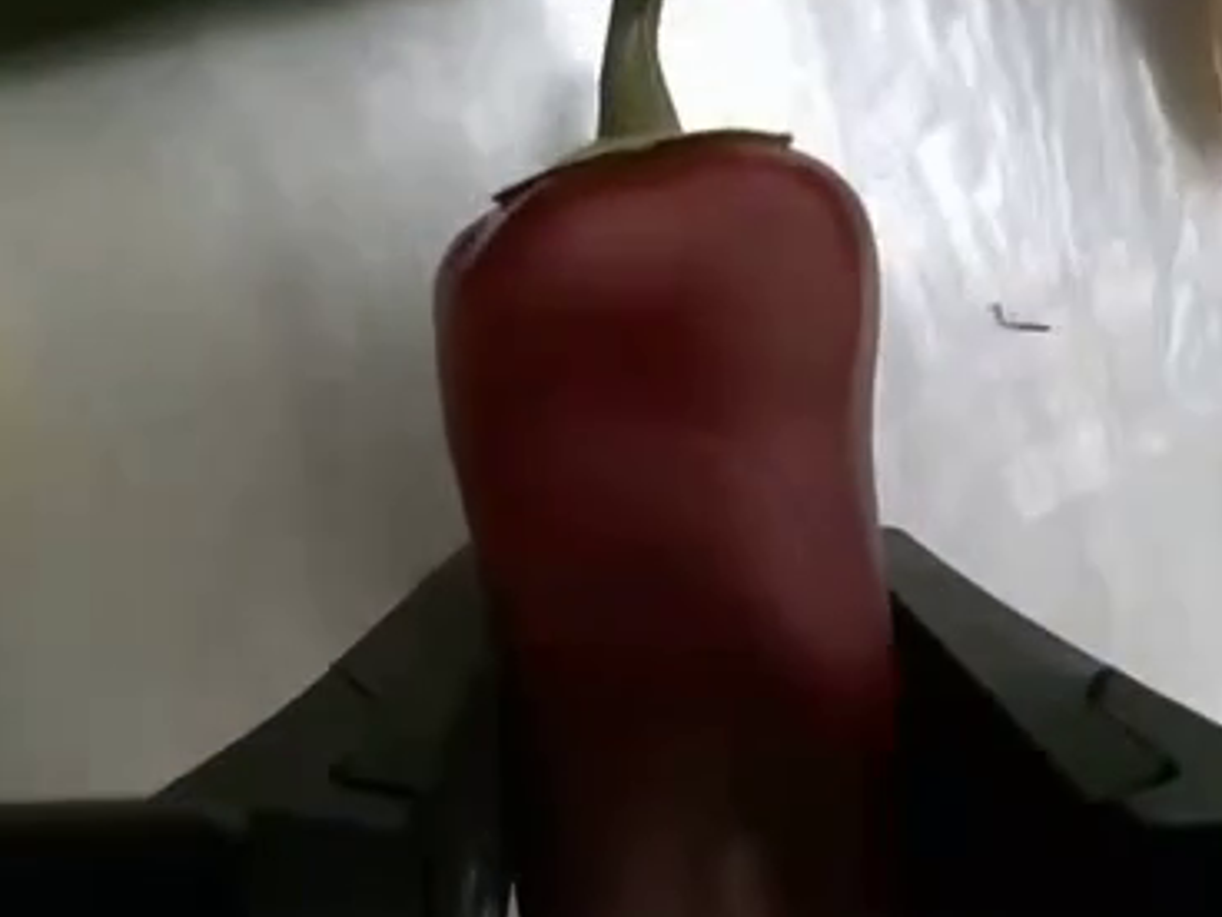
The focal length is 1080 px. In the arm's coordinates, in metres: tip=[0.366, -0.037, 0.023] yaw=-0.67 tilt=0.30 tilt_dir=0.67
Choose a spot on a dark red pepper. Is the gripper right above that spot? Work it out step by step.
Dark red pepper: at (665, 506)
Spot straight below the gripper: (677, 579)
Error right in the picture ≈ -0.007 m
Error up in the picture ≈ 0.014 m
Picture right, in the arm's axes = (cos(yaw), sin(yaw)) = (cos(-0.67), sin(-0.67)) = (0.784, -0.621)
Picture up, in the arm's axes = (-sin(yaw), cos(yaw)) = (0.621, 0.784)
Move = error right × picture right + error up × picture up = -0.007 × (0.784, -0.621) + 0.014 × (0.621, 0.784) = (0.003, 0.015) m
New position = tip + move = (0.366, -0.037) + (0.003, 0.015) = (0.369, -0.022) m
Length of the move = √(0.003² + 0.015²) = 0.015 m
Lined up (within 0.02 m)? 0.015 < 0.02, so yes
